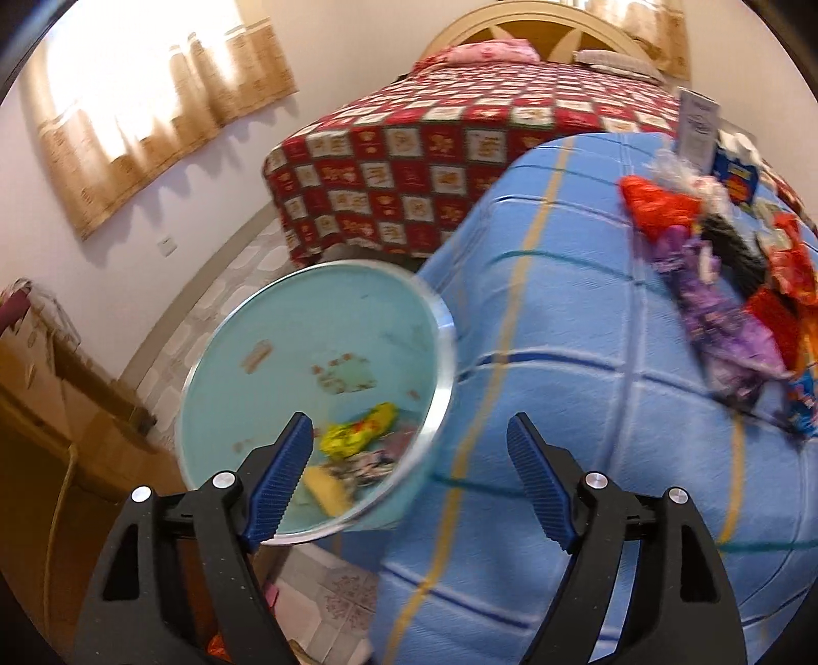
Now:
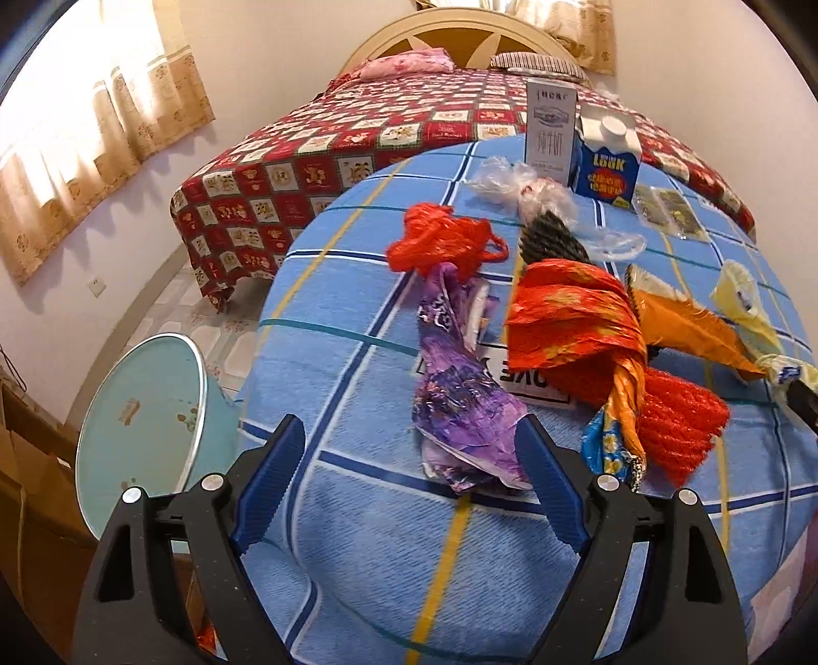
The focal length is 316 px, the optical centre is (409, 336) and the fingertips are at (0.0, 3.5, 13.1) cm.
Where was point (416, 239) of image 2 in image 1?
[656, 202]
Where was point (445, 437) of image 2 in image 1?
[732, 353]
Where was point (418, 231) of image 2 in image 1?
[649, 197]
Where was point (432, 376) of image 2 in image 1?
[708, 309]
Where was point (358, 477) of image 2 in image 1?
[673, 393]
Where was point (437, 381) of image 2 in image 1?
[714, 312]
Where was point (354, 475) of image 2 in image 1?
[669, 392]
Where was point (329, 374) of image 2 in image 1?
[614, 304]
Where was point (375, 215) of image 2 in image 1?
[575, 179]
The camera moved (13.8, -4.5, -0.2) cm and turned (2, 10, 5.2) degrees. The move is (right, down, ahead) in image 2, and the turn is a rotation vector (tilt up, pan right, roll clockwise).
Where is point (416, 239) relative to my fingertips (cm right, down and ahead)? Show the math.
In image 1: (656, 202)
Lens distortion: too large to triangulate
Depth by eye ≈ 20.1 cm
Right of the camera ≈ 0.5 cm
Down from the camera ≈ -6.4 cm
From the fingertips = (right, down, depth) - fingertips = (0.5, -6.4, 20.1) - (0.0, 3.5, 13.1) = (0.5, -9.9, 7.0) cm
Between the fingers? no
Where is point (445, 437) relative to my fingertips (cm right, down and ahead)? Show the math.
In image 1: (732, 353)
Lens distortion: too large to triangulate
Depth by eye ≈ 12.7 cm
Right of the camera ≈ 1.5 cm
Down from the camera ≈ 4.2 cm
From the fingertips = (right, down, depth) - fingertips = (1.5, 4.2, 12.7) - (0.0, 3.5, 13.1) = (1.5, 0.7, -0.4) cm
Between the fingers? yes
